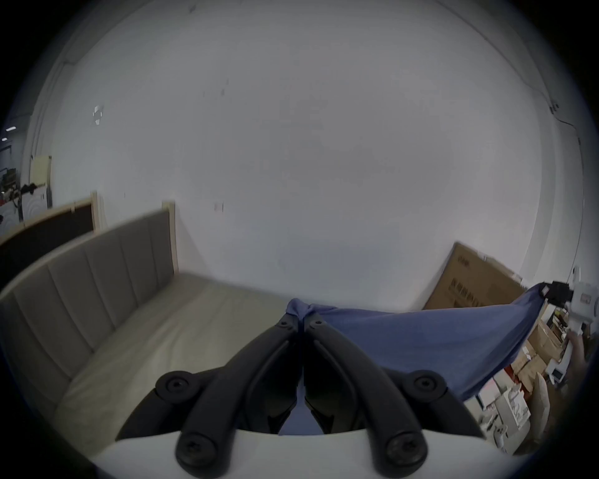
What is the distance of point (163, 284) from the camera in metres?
0.70

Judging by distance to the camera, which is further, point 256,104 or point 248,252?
point 248,252

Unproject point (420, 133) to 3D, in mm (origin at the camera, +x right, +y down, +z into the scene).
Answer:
(551, -487, 588)

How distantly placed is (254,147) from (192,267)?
27.22 inches

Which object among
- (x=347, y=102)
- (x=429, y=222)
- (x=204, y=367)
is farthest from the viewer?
(x=429, y=222)

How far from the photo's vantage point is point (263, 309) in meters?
0.74

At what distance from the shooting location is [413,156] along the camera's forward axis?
629mm

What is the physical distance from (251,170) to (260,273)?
477 mm

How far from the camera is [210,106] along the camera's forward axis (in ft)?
1.92

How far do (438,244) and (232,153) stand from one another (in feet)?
3.61

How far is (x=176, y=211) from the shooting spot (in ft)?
2.46

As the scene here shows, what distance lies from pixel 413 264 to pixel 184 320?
1.09m

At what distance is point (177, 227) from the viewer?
2.554ft

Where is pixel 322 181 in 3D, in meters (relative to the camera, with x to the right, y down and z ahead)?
(0.092, -0.240, 0.689)

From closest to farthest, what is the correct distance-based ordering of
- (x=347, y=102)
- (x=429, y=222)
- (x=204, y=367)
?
(x=204, y=367)
(x=347, y=102)
(x=429, y=222)

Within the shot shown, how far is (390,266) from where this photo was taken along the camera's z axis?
0.81 metres

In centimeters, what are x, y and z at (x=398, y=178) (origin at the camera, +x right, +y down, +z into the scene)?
(43.2, -27.1, 66.7)

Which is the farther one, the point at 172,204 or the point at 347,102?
the point at 172,204

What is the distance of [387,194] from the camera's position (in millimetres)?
695

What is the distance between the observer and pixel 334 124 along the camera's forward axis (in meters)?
0.61

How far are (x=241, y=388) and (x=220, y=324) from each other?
68.5 centimetres

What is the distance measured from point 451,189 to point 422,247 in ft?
1.13
